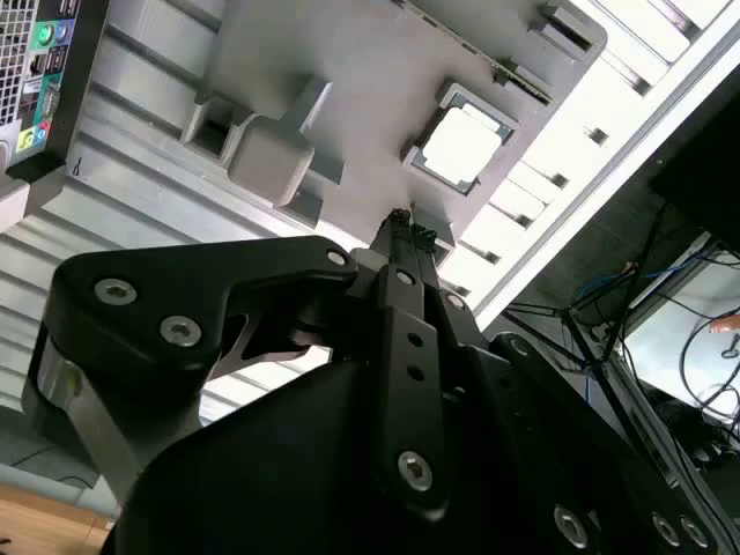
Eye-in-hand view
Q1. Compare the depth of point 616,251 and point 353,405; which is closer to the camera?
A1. point 353,405

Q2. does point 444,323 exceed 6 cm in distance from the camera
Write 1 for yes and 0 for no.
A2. 1

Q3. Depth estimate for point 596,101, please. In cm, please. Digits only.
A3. 31.4

